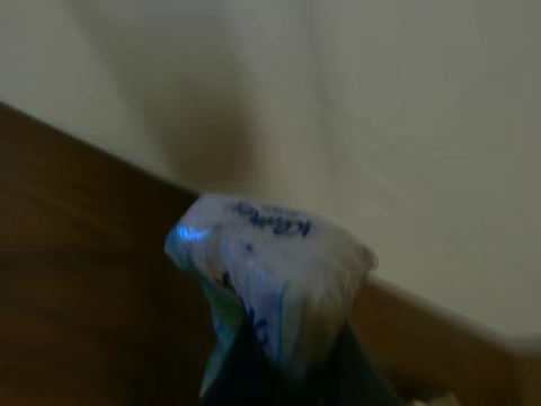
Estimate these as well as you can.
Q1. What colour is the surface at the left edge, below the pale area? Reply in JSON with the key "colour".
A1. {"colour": "dark brown"}

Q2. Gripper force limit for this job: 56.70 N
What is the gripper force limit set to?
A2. 56.70 N

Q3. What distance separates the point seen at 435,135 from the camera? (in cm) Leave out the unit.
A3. 22.6

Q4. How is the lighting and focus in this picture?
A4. Dim and blurry

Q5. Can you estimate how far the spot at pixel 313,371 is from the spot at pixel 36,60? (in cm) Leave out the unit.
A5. 24.7

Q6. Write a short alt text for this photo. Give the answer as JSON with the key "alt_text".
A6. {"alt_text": "A crumpled plastic packet with dark lettering at a dark gripper, in front of a brown surface and a pale background"}

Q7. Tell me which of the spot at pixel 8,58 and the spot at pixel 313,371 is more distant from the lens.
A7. spot at pixel 8,58

